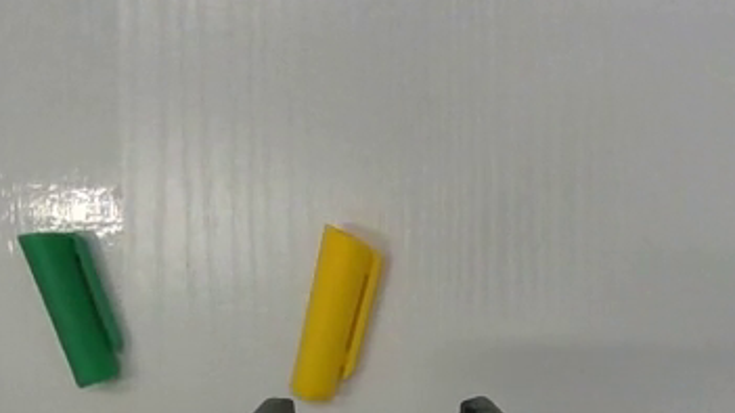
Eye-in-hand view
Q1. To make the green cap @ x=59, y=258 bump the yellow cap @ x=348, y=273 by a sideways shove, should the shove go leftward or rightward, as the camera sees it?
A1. Rightward

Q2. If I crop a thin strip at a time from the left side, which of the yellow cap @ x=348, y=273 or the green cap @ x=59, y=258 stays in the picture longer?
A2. The yellow cap

